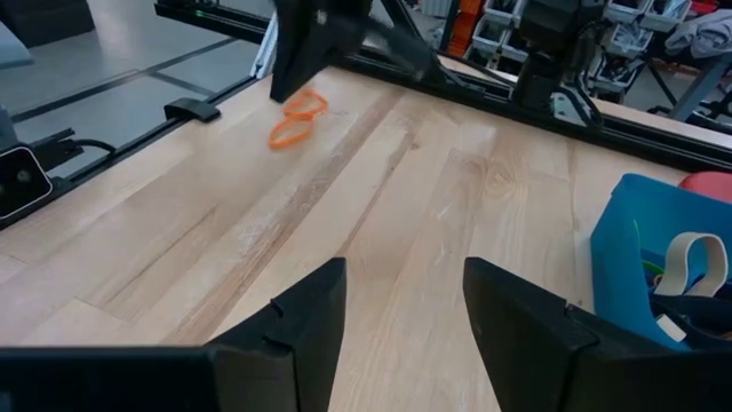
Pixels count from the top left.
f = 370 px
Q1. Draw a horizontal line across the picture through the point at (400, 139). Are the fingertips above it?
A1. no

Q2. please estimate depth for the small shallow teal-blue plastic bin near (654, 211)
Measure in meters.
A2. 0.337

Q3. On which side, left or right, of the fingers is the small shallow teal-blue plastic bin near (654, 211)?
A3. right

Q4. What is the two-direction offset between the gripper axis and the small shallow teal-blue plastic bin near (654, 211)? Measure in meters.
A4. right 0.252; down 0.065

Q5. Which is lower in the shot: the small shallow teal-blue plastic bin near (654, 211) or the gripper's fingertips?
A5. the gripper's fingertips

